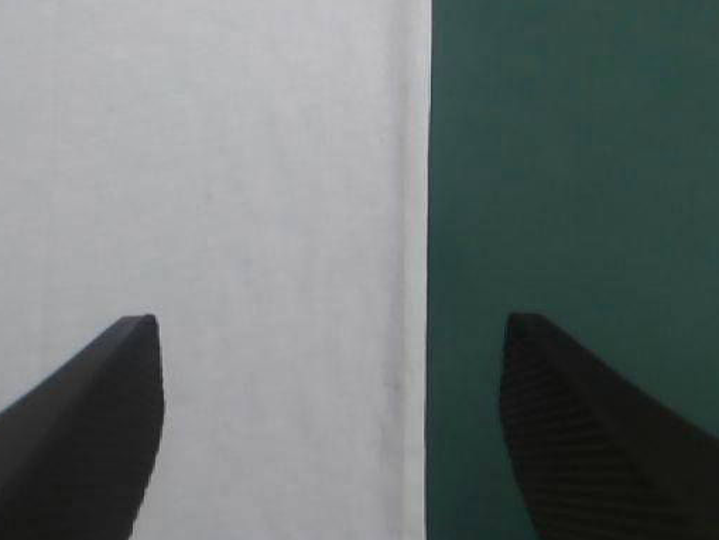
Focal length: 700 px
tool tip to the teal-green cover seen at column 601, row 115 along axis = 7.0 inches
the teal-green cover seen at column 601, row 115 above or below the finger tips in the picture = above
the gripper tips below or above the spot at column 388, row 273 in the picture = below
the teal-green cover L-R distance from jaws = 4.5 inches right
